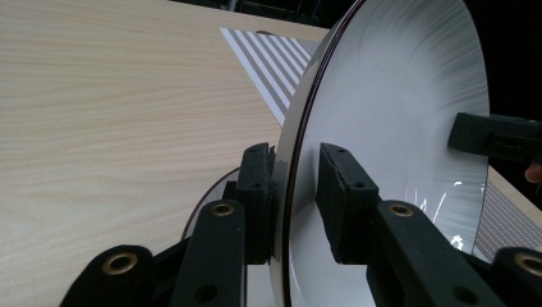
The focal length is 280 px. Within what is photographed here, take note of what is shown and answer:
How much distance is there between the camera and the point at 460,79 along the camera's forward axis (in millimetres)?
162

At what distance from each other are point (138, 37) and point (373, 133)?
319 mm

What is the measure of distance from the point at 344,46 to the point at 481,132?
0.123 m

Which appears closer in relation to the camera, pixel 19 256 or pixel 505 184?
pixel 19 256

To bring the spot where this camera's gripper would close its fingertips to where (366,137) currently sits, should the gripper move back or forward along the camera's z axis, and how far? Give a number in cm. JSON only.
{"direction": "forward", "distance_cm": 2.4}

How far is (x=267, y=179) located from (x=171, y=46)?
326mm

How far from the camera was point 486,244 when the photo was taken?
0.988 ft

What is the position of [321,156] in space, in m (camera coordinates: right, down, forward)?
(0.018, 0.001, 0.100)

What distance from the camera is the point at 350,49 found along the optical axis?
108 millimetres

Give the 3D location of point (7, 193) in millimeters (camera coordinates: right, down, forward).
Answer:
(-165, 25, 172)

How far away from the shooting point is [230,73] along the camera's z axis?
1.165ft

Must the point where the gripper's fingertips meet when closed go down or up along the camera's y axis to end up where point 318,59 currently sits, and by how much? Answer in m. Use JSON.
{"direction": "up", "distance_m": 0.038}

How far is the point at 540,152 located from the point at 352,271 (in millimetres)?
151

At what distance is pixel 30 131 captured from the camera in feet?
0.674

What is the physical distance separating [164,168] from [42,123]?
0.098 meters

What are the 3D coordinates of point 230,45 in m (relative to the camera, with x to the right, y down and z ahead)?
(-0.059, -0.159, 0.407)

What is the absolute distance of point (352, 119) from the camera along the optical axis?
126 mm

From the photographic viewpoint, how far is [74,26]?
309 mm

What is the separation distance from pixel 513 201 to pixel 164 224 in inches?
18.18

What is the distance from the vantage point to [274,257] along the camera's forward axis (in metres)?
0.081

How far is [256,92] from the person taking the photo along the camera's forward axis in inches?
13.60

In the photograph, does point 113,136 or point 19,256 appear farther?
point 113,136

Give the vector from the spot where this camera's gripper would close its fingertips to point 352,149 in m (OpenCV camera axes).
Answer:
(0.029, -0.010, 0.018)

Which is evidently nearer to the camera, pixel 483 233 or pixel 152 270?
pixel 152 270

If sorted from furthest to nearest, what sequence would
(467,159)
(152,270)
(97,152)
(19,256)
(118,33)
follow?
(118,33) > (97,152) > (467,159) > (19,256) > (152,270)

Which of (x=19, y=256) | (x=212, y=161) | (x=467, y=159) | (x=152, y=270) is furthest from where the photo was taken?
(x=212, y=161)

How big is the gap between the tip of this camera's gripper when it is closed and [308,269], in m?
0.037
